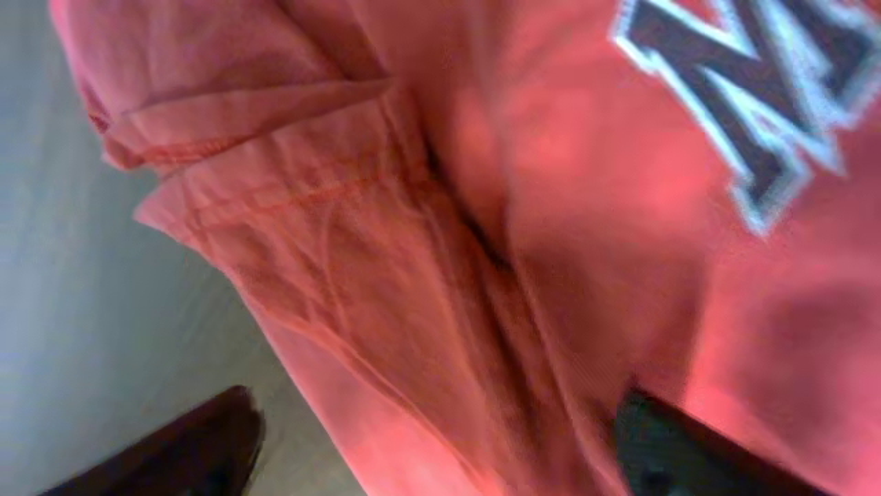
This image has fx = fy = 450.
How far are the fingers' ends from the T-shirt at (454,234) in meters?

It measures 0.045 m.

